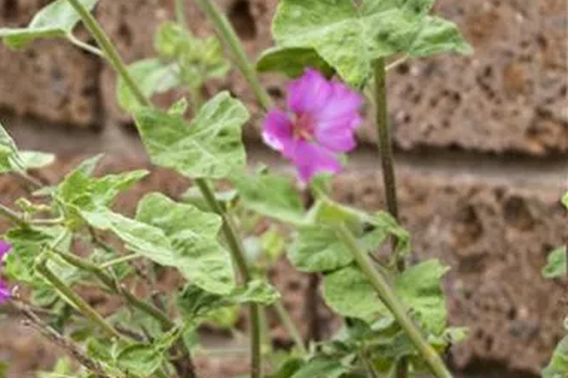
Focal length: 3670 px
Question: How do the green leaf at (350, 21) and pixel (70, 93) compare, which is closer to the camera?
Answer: Should be the green leaf at (350, 21).

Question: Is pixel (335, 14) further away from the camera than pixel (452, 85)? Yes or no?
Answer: No

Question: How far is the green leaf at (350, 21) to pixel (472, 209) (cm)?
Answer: Somewhere around 38 centimeters.

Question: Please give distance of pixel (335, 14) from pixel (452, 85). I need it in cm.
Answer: roughly 36 centimeters

